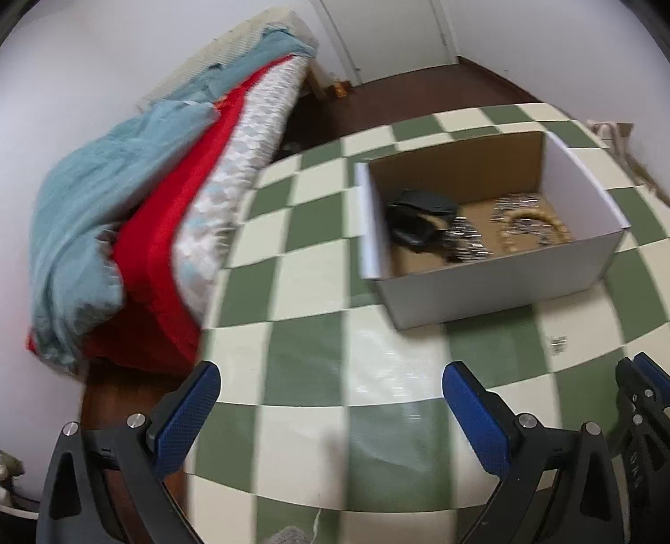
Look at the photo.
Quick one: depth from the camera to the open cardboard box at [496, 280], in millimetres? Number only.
143

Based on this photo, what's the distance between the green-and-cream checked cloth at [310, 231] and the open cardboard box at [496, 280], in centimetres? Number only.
20.8

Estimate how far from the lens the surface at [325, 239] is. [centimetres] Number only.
28.5

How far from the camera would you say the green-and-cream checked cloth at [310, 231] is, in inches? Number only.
11.9

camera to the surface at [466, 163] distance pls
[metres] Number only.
0.205

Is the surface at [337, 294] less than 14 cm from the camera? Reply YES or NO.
NO

